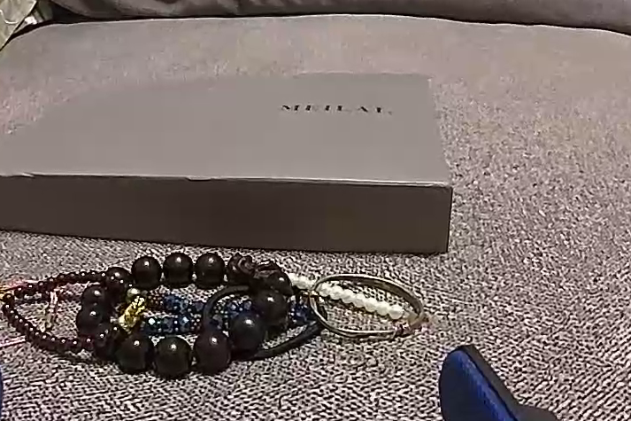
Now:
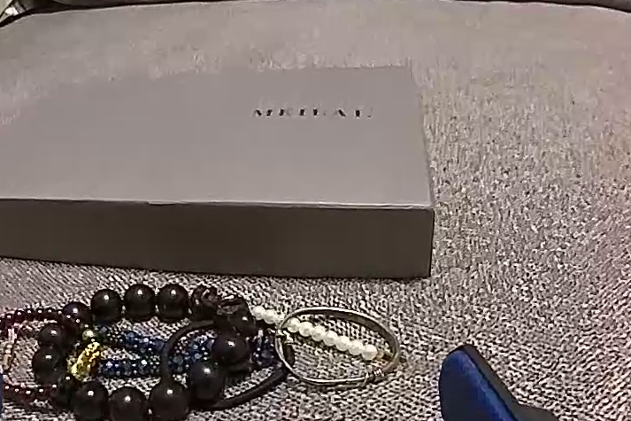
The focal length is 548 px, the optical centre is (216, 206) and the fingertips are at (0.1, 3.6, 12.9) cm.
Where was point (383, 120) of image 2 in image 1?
[402, 116]
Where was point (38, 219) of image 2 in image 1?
[78, 195]
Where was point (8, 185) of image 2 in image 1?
[48, 165]
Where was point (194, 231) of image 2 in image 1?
[228, 212]
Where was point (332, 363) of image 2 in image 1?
[362, 321]
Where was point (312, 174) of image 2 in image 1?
[340, 157]
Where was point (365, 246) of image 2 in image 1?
[389, 222]
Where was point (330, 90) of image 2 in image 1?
[351, 93]
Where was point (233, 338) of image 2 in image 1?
[271, 295]
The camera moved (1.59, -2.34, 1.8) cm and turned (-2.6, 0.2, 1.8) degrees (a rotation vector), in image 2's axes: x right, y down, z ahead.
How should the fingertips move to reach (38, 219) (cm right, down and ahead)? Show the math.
Same point in image 1: (78, 195)
Lens distortion: small
Without the rotation = (78, 195) rotated by (2.6, -0.2, -1.8) degrees = (75, 174)
Parallax in y = 174 - 219 = -45 px
Pixels from centre = 174 - 206 = -32 px
Depth = (focal length · move down - pixels from centre · move ahead) / parallax = (548 · (-2.34) - (-32) · 1.8) / (-45) = (-1282.32 - (-57.6)) / (-45) = -1224.72 / (-45) = 27.2 cm
Right of the camera ≈ -9.1 cm
Down from the camera ≈ 0.6 cm
Offset = (right, down, depth) - fingertips = (-9.1, 0.6, 27.2) - (0.1, 3.6, 12.9) = (-9.2, -3.0, 14.3) cm
Is that point where the fingertips would close? no
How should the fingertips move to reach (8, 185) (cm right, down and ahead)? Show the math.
Same point in image 1: (48, 165)
Lens distortion: small
Without the rotation = (48, 165) rotated by (2.6, -0.2, -1.8) degrees = (44, 145)
Parallax in y = 145 - 185 = -40 px
Pixels from centre = 145 - 206 = -61 px
Depth = (focal length · move down - pixels from centre · move ahead) / parallax = (548 · (-2.34) - (-61) · 1.8) / (-40) = (-1282.32 - (-109.8)) / (-40) = -1172.52 / (-40) = 29.3 cm
Right of the camera ≈ -11.7 cm
Down from the camera ≈ -1.2 cm
Offset = (right, down, depth) - fingertips = (-11.7, -1.2, 29.3) - (0.1, 3.6, 12.9) = (-11.8, -4.8, 16.4) cm
Is that point where the fingertips would close? no
